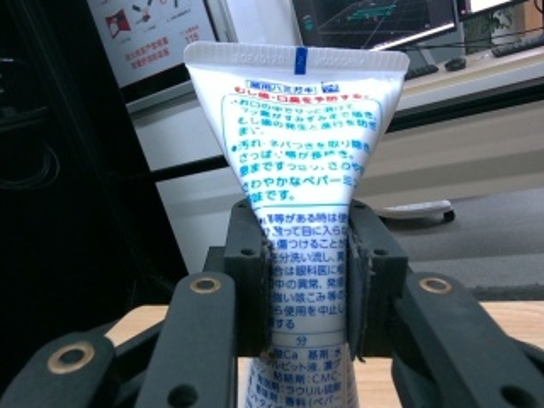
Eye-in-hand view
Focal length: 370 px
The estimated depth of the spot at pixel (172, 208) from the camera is 1.67 m.
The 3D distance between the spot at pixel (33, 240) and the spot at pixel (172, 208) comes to 0.57 m.
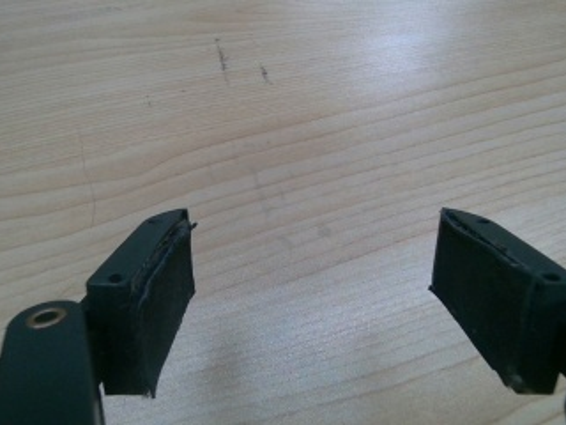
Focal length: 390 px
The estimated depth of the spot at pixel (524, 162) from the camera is 0.18 m.
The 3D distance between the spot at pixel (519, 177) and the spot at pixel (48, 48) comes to 0.27 m.
